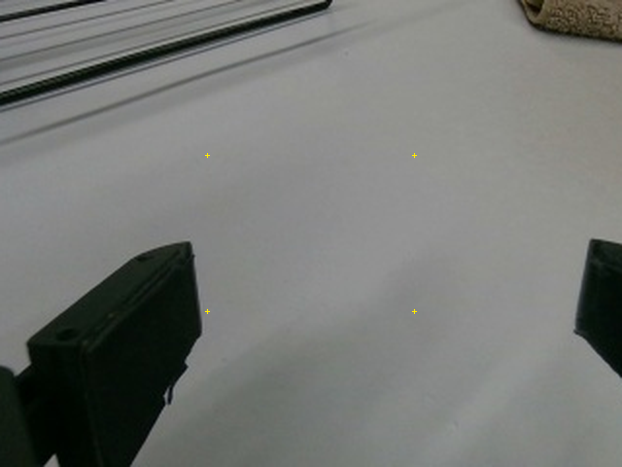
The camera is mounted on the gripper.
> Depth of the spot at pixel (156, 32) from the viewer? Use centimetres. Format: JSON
{"answer_cm": 23.5}
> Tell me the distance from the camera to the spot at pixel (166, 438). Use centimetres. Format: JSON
{"answer_cm": 11.8}
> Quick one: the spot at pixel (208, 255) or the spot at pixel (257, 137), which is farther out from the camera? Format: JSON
{"answer": "spot at pixel (257, 137)"}
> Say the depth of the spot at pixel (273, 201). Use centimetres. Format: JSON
{"answer_cm": 17.0}
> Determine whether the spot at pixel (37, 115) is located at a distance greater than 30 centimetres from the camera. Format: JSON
{"answer": false}
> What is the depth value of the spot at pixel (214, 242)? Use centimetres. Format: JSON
{"answer_cm": 15.7}
